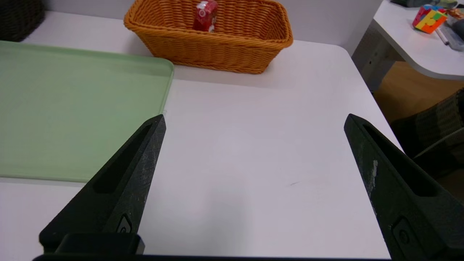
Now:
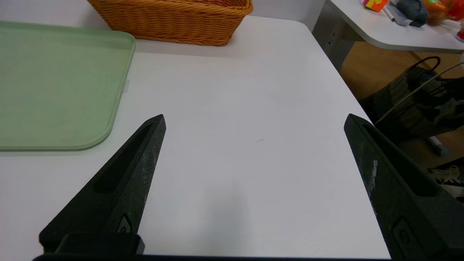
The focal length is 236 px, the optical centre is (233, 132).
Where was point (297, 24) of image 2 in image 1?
[338, 49]
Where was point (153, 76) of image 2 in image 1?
[189, 107]
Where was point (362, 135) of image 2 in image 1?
on the gripper
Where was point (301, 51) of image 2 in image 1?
[340, 81]
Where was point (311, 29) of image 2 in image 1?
[351, 54]
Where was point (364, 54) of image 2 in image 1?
[407, 68]
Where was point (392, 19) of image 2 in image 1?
[446, 42]
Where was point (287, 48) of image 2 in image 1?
[325, 78]
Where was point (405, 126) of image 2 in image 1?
[452, 154]
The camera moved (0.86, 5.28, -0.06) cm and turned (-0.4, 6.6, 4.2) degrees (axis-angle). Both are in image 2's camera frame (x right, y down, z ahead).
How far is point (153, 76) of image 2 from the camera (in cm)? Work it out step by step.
In image 1: (189, 107)
Lens distortion: small
Without the rotation = (189, 107) rotated by (0.4, -6.6, -4.2) degrees = (158, 109)
Shift in y = 109 - 76 = 33 px
Pixels from centre = 109 - 132 = -23 px
Depth = (focal length * move down - pixels from centre * move ahead) / shift = (236 * 5.28 - (-23) * (-0.06)) / 33 = (1246.08 - 1.38) / 33 = 1244.7 / 33 = 37.7 cm
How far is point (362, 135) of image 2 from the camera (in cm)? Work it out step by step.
In image 1: it moves with the camera, so can't triangulate
Estimated depth ~ 10.1 cm
